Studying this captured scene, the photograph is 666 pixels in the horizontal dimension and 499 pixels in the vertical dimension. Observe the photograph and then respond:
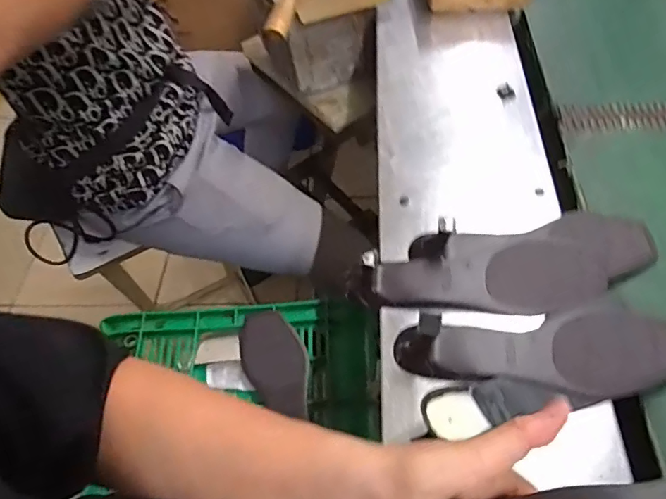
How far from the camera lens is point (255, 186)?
2.666ft

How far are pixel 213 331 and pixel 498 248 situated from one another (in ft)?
1.43

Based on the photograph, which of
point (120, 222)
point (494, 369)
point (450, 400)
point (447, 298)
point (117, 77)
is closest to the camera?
point (450, 400)

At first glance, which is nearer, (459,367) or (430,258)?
(459,367)

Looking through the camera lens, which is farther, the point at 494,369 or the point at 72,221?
the point at 72,221

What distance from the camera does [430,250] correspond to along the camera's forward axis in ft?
1.65

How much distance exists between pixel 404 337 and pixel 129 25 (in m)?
0.54

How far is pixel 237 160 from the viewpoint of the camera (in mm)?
821

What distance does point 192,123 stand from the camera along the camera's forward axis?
79.5 cm

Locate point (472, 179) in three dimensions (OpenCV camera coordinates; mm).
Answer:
(163, -81, 584)

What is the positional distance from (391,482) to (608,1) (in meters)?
0.85

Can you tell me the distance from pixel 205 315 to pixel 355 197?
656 millimetres

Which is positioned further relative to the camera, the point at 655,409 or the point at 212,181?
the point at 212,181

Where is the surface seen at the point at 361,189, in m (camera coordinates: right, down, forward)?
(0.077, -0.150, 1.313)

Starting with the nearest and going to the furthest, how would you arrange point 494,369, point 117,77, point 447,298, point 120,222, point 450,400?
point 450,400 < point 494,369 < point 447,298 < point 117,77 < point 120,222

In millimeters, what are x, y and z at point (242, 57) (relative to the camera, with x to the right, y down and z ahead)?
(-168, -368, 1034)

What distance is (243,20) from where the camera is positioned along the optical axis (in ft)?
5.40

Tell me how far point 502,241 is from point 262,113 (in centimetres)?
65.6

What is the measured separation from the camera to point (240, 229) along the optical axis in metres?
0.79

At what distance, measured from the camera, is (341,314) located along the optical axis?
29.77 inches

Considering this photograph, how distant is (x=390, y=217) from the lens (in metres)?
0.55

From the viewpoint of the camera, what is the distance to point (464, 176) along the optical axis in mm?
587

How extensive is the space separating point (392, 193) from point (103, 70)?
0.39 metres
